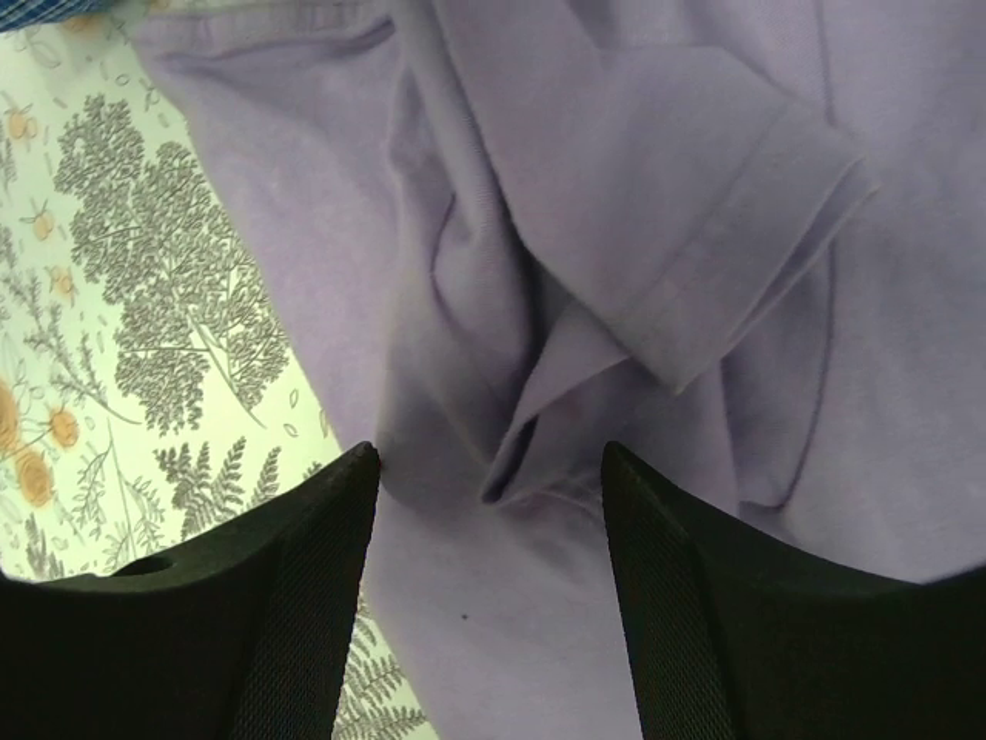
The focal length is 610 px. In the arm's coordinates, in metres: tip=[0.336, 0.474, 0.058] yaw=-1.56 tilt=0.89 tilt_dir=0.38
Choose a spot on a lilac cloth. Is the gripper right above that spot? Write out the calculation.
Lilac cloth: at (549, 230)
Spot straight below the gripper: (491, 453)
Error right in the image ≈ 0.018 m
Error up in the image ≈ 0.053 m
Image right, in the arm's axes = (cos(yaw), sin(yaw)) = (cos(-1.56), sin(-1.56)) = (0.011, -1.000)
Image up, in the arm's axes = (-sin(yaw), cos(yaw)) = (1.000, 0.011)
Move = error right × image right + error up × image up = 0.018 × (0.011, -1.000) + 0.053 × (1.000, 0.011) = (0.053, -0.017) m
New position = tip + move = (0.336, 0.474) + (0.053, -0.017) = (0.389, 0.457) m
Distance to move = √(0.053² + (-0.017)²) = 0.056 m
Lined up (within 0.02 m)? 0.056 ≥ 0.02, so no
